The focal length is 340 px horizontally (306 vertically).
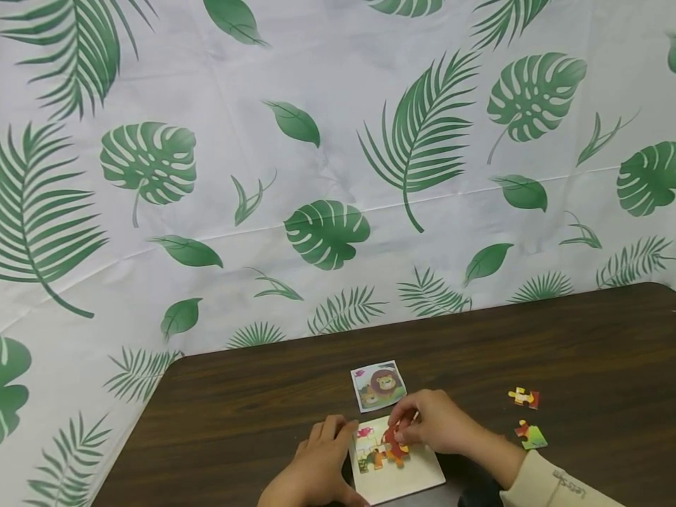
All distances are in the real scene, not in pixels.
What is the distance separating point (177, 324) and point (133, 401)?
0.151 meters

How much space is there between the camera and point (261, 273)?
0.637m

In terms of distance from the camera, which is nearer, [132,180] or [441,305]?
[132,180]

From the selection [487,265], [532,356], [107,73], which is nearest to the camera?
[107,73]

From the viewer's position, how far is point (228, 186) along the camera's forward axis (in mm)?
558

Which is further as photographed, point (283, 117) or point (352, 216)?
point (352, 216)

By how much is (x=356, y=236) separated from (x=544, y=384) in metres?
0.399

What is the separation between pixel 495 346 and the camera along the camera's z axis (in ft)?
1.899

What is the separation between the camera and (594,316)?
0.596 meters

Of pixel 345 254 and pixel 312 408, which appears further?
pixel 345 254

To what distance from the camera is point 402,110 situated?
1.662 ft

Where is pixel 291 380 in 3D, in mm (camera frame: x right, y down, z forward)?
(-81, 248, 603)

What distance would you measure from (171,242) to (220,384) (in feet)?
0.957

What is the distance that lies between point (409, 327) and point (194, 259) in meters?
0.426

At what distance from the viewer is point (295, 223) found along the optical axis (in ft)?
1.949

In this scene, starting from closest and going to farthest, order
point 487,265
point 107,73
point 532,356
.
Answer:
point 107,73, point 532,356, point 487,265

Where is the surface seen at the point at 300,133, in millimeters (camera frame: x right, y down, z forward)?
(-56, -203, 521)

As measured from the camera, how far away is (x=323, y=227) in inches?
23.58

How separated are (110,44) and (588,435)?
0.833 m

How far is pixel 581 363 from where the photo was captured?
50.8cm

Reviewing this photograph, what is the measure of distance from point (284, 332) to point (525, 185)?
1.805 feet

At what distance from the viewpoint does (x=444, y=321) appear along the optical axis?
664 millimetres

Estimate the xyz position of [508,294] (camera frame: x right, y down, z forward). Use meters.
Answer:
(0.350, 0.093, 0.660)
